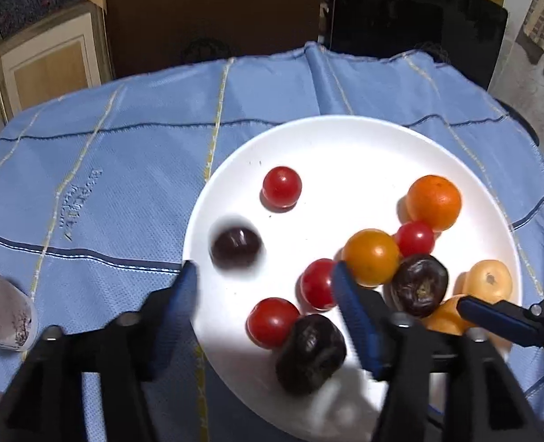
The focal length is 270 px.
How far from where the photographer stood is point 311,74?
32.8 centimetres

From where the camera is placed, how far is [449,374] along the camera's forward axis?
63 millimetres

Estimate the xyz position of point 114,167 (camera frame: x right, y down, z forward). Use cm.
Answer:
(-15.8, -5.1, 23.9)

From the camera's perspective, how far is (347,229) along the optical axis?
0.204m

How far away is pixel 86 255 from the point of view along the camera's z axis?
7.26 inches

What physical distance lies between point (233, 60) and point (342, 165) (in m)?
0.251

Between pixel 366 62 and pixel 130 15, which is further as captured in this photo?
pixel 130 15

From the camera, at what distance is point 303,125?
8.83 inches

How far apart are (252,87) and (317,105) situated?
0.084 metres

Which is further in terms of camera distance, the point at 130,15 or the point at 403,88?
the point at 130,15

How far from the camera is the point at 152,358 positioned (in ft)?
0.208

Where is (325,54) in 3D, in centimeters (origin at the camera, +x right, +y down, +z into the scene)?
(8.2, -24.6, 34.8)

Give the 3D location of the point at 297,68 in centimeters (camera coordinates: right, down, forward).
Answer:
(3.7, -21.0, 33.7)

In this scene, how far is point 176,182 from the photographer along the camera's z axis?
230 mm

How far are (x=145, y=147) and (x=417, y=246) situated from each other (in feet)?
0.859

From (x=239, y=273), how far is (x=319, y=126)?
0.467 ft

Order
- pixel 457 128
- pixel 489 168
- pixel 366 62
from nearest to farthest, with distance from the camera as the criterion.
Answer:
pixel 489 168
pixel 457 128
pixel 366 62

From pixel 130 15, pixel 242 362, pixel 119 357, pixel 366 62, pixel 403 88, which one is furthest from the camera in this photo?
pixel 130 15

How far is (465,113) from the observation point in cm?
31.3

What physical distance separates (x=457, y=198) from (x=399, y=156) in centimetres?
7.5

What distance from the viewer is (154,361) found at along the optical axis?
0.064 metres

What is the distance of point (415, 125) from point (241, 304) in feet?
0.913

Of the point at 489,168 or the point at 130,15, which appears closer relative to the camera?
the point at 489,168
